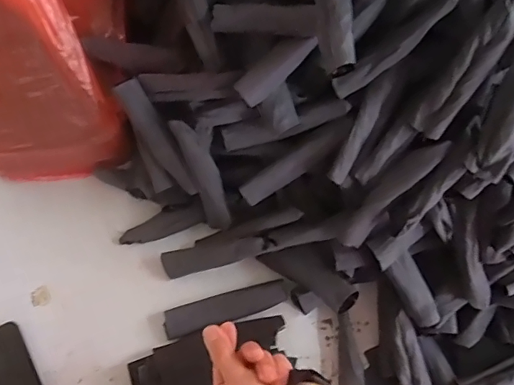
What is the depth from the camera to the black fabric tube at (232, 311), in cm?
58.8
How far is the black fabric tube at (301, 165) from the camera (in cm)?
55.7
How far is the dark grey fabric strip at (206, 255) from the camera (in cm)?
59.0
